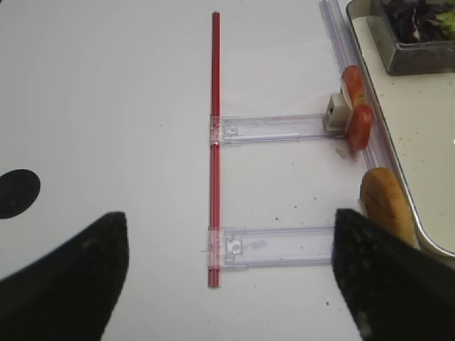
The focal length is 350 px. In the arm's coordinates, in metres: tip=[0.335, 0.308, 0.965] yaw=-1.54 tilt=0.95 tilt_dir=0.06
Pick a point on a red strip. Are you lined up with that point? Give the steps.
Red strip: at (215, 205)
Where the gripper would land if it went straight down: (236, 323)
Error right in the picture ≈ -0.019 m
Error up in the picture ≈ 0.109 m
Picture right, in the arm's axes = (cos(yaw), sin(yaw)) = (cos(-1.54), sin(-1.54)) = (0.031, -1.000)
Picture up, in the arm's axes = (-sin(yaw), cos(yaw)) = (1.000, 0.031)
Move = error right · picture right + error up · picture up = -0.019 · (0.031, -1.000) + 0.109 · (1.000, 0.031) = (0.108, 0.022) m
Goal = tip + move = (0.335, 0.308) + (0.108, 0.022) = (0.443, 0.330) m
Length of the move = √(0.108² + 0.022²) = 0.110 m
Lined up (within 0.02 m)? 0.110 ≥ 0.02, so no
